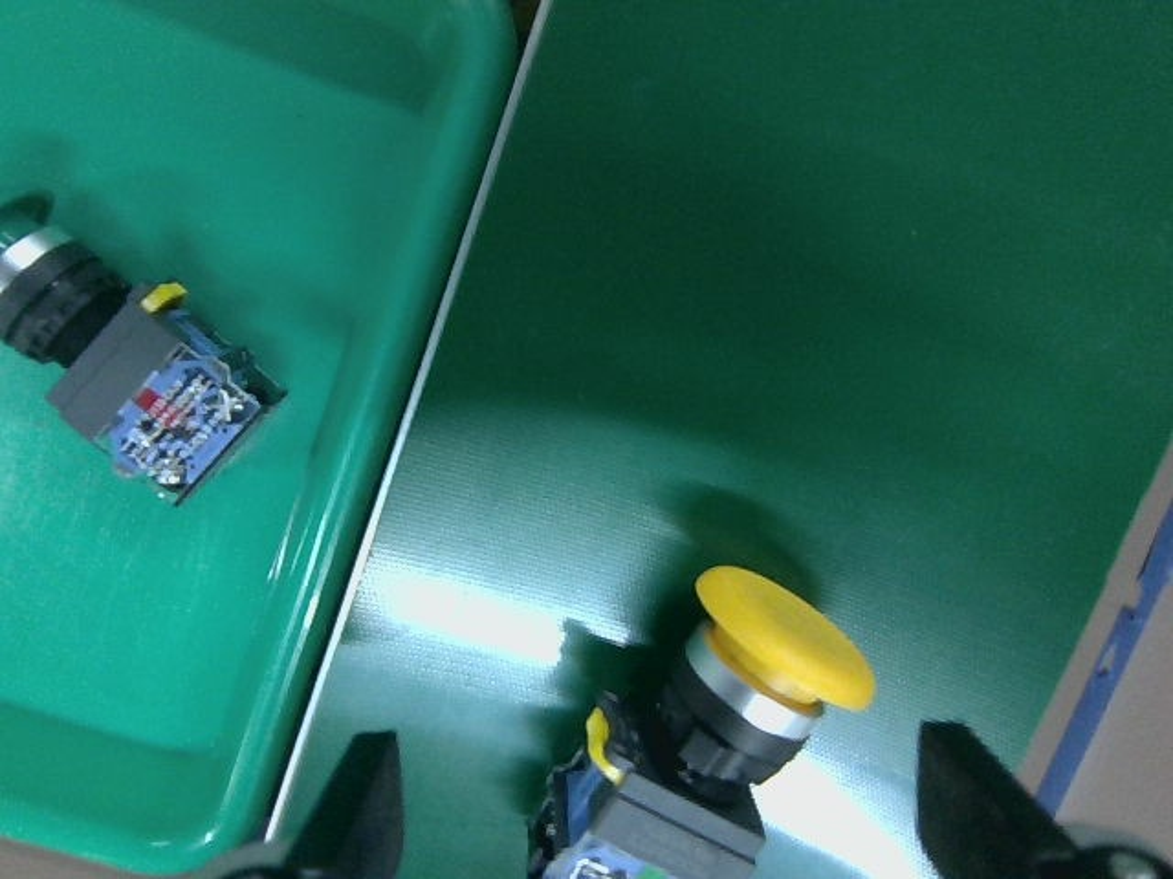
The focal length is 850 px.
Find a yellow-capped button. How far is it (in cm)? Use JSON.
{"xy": [789, 651], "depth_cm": 15.4}
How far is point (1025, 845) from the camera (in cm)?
11.0
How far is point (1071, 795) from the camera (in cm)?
27.5
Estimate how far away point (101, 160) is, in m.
0.215
